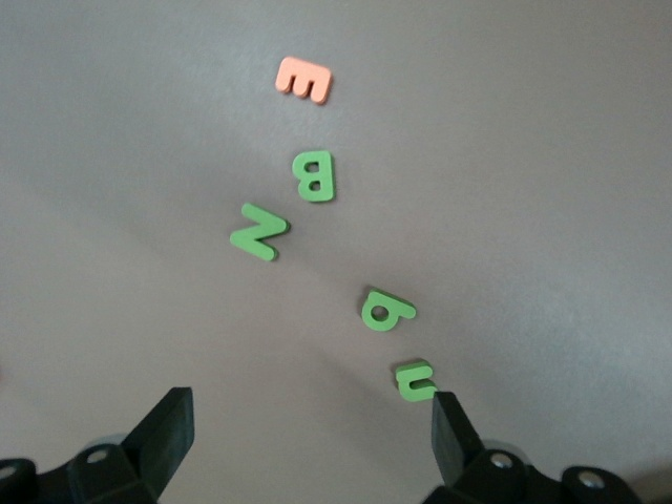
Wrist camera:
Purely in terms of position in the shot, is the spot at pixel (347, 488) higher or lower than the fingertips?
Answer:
lower
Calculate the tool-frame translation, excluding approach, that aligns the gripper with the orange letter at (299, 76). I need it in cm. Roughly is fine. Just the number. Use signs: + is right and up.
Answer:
(-1, 17)
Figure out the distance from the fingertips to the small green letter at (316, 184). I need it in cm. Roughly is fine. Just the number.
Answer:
15
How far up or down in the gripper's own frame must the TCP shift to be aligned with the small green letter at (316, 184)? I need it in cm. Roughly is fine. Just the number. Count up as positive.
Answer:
10
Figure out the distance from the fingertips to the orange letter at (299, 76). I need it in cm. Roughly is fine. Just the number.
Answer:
19
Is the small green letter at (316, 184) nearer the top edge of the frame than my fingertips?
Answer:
yes
